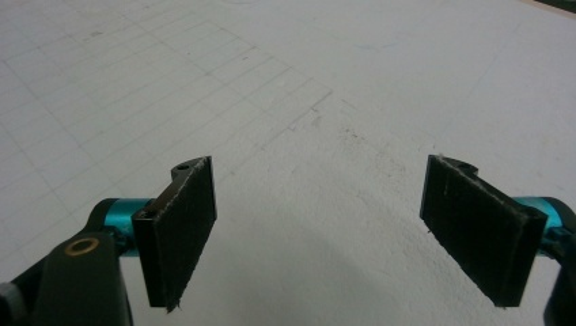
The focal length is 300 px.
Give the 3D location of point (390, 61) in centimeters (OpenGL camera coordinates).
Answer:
(8.2, 8.0, -23.5)

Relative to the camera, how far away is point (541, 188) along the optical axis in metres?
0.17

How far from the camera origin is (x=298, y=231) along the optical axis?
14.6 cm

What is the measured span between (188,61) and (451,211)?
206 millimetres

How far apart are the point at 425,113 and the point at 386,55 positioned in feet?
0.23

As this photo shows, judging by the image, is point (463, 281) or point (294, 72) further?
point (294, 72)

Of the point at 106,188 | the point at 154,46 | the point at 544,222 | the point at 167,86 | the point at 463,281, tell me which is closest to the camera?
the point at 544,222

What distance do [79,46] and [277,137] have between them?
0.592 feet

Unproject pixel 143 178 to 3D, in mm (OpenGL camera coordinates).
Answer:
(-79, -9, -160)

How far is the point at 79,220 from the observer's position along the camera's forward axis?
0.473ft

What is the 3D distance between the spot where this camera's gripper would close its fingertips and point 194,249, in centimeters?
4.8

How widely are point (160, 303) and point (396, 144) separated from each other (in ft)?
0.51

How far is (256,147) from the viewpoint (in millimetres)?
177

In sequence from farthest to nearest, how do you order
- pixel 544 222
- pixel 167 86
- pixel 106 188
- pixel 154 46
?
pixel 154 46
pixel 167 86
pixel 106 188
pixel 544 222

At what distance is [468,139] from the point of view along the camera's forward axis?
188mm

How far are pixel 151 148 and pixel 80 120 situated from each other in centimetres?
5.4

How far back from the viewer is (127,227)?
0.07 metres

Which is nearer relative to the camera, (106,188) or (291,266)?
(291,266)

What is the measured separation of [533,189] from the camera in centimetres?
16.8

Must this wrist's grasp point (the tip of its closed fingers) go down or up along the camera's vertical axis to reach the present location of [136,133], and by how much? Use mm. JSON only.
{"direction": "up", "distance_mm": 24}

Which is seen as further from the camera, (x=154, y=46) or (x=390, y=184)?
(x=154, y=46)

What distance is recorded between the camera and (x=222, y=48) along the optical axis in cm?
23.6

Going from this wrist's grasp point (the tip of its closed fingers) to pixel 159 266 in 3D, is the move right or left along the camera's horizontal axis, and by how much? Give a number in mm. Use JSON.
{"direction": "left", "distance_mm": 38}

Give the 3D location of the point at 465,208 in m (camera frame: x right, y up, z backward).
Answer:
(0.048, -0.012, -0.080)

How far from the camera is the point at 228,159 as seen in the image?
170 mm

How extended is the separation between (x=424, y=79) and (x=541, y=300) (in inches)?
6.11

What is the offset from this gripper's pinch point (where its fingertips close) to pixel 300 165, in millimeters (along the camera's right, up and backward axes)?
(-1, 5, -58)
